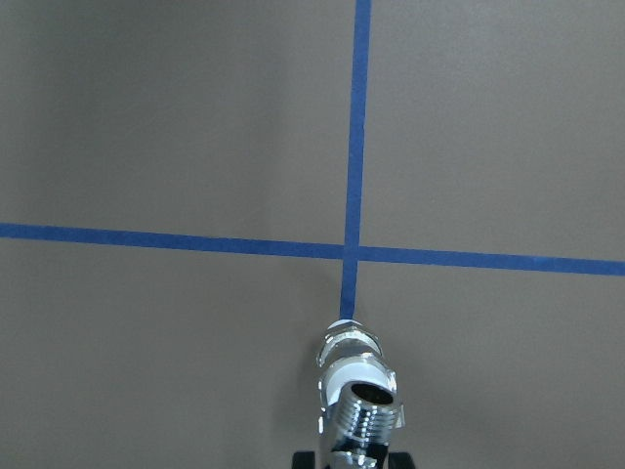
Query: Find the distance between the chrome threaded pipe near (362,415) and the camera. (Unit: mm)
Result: Estimated at 173 millimetres.
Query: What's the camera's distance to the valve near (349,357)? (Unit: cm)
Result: 23.4 centimetres.
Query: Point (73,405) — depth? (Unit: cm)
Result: Estimated at 31.6 centimetres.
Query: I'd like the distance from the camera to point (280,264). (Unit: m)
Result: The camera is 0.305 metres from point (280,264).
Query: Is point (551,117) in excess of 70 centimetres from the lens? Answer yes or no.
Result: no
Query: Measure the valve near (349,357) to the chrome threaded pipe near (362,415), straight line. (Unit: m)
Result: I get 0.062 metres.
